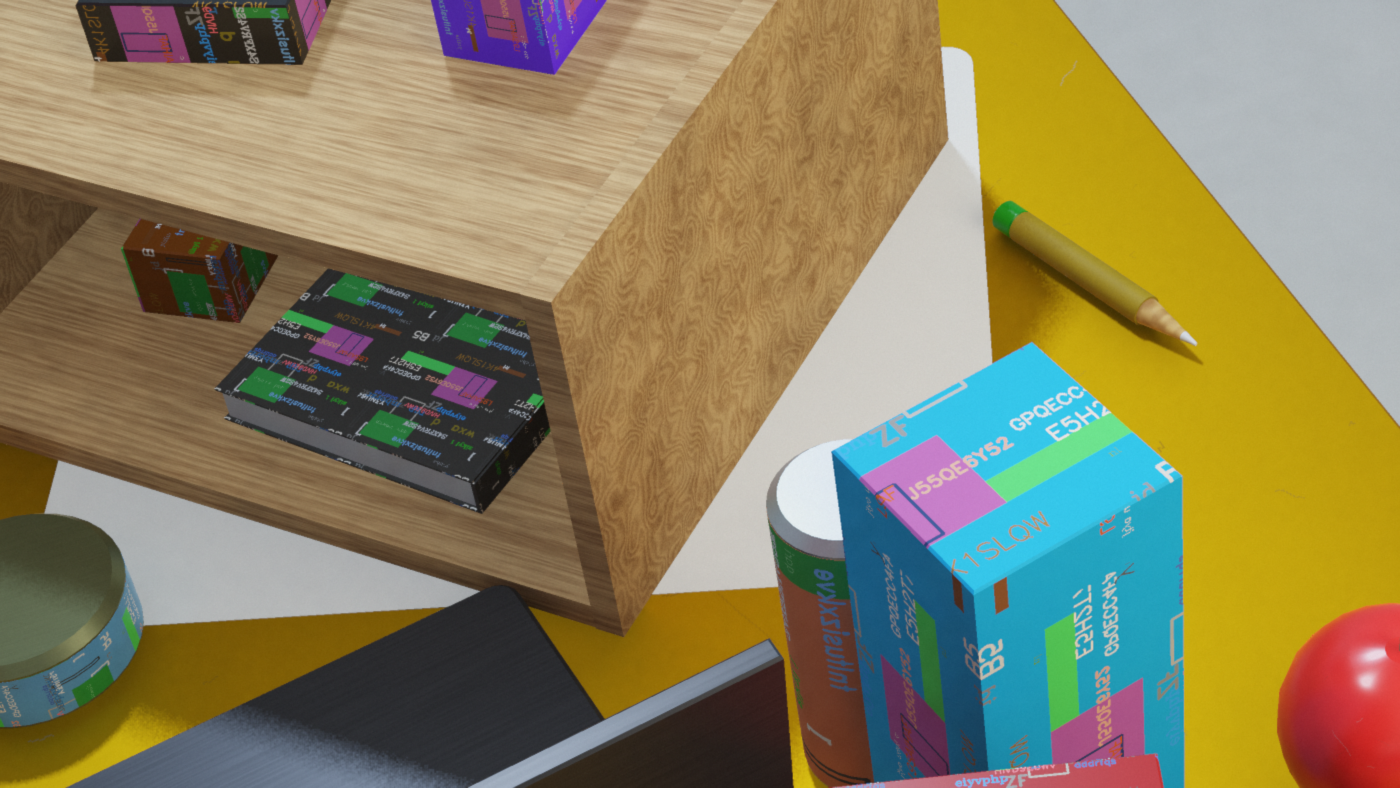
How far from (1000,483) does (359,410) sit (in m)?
0.373

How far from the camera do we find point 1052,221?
1199mm

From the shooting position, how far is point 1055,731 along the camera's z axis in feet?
2.821

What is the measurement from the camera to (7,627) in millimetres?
1056

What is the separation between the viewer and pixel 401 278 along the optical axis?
3.196 ft

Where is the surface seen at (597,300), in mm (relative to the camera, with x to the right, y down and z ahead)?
(-35, -32, 974)

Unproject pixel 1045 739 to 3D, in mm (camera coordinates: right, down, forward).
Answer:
(105, 105, 859)

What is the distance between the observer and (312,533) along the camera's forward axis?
43.93 inches

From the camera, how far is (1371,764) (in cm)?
91.2

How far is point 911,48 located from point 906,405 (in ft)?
0.512

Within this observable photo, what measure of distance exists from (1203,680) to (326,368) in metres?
0.373

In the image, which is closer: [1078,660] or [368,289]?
[1078,660]

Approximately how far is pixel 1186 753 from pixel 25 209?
1.814ft

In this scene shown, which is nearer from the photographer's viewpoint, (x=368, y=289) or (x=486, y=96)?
(x=486, y=96)

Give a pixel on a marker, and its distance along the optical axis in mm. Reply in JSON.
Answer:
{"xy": [1086, 270], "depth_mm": 1157}

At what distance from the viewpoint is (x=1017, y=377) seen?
0.856m

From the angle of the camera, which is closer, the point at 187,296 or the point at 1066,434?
the point at 1066,434

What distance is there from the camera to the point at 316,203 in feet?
3.271
